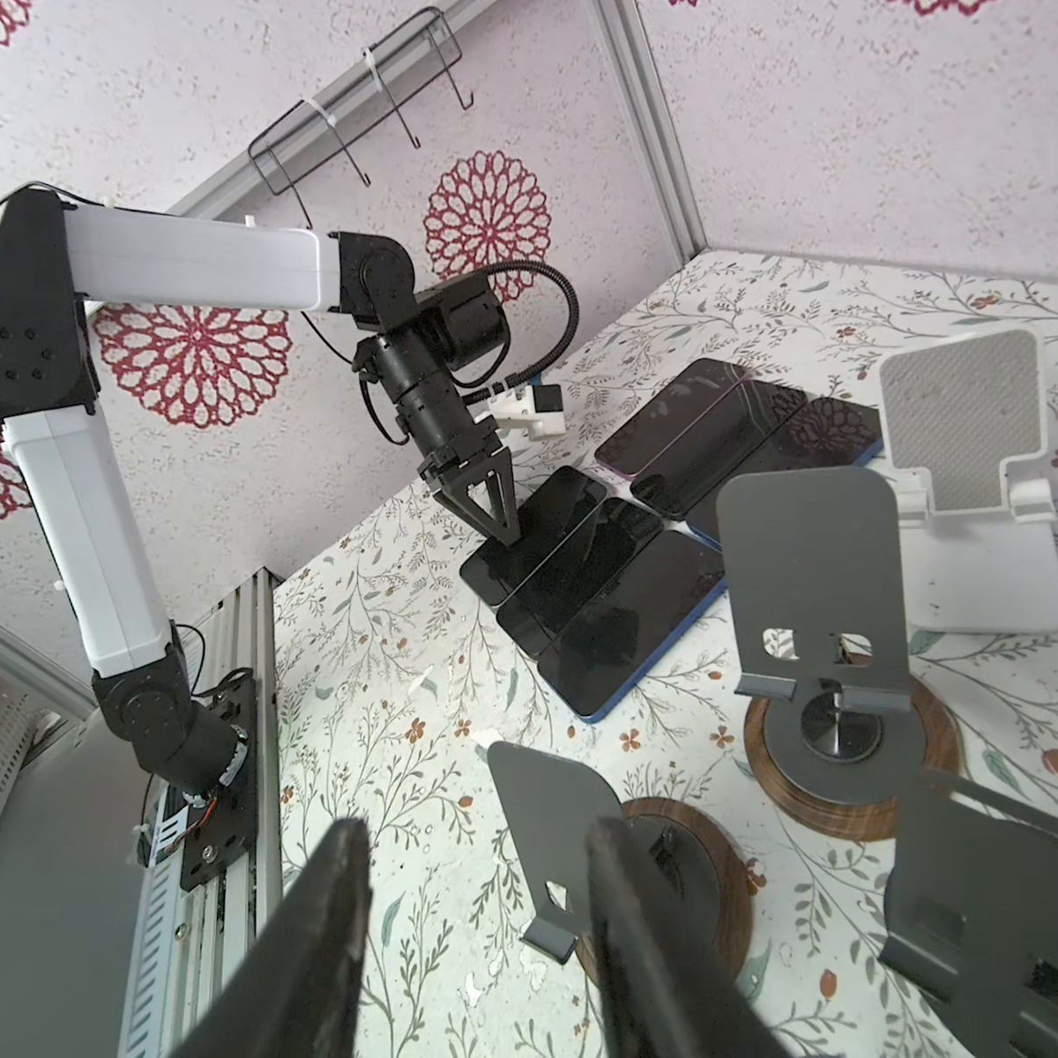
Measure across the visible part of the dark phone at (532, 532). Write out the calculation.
Actual size ≈ 14.8 cm
Edges: (474, 591), (589, 476)
Apparent size = √((589 - 474)² + (591 - 476)²) = 163 px
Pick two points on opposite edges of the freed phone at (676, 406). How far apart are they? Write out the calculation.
Actual size ≈ 14.7 cm
Edges: (609, 468), (725, 362)
Apparent size = √((725 - 609)² + (468 - 362)²) = 157 px
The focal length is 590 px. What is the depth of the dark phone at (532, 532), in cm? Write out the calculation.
Depth = focal length · actual size / apparent size = 590 · 14.8 / 163 = 53.6 cm
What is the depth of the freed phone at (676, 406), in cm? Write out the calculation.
Depth = focal length · actual size / apparent size = 590 · 14.7 / 157 = 55.2 cm
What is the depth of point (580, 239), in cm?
79.3
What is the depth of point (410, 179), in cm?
69.5
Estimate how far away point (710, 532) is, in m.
0.44
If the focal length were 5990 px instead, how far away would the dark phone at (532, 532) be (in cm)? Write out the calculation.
Depth = focal length · actual size / apparent size = 5990 · 14.8 / 163 = 543.9 cm
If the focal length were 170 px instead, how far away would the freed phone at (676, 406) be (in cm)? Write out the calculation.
Depth = focal length · actual size / apparent size = 170 · 14.7 / 157 = 15.9 cm
